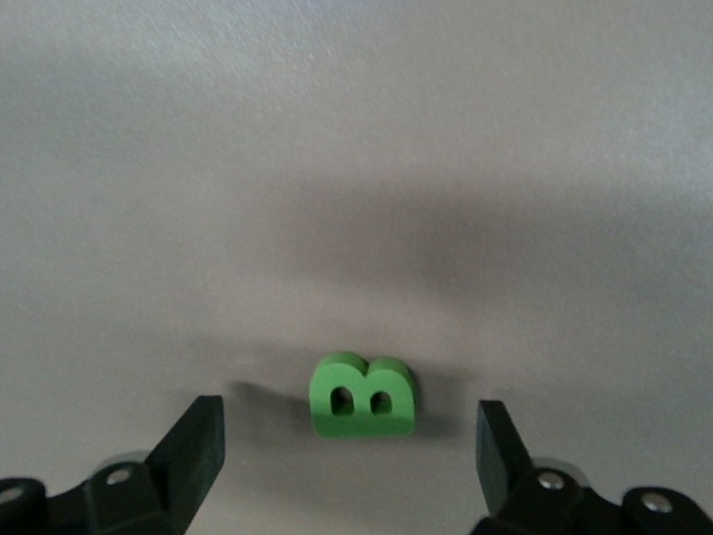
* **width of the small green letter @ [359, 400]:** 3.1 centimetres
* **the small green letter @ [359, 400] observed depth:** 15.3 centimetres
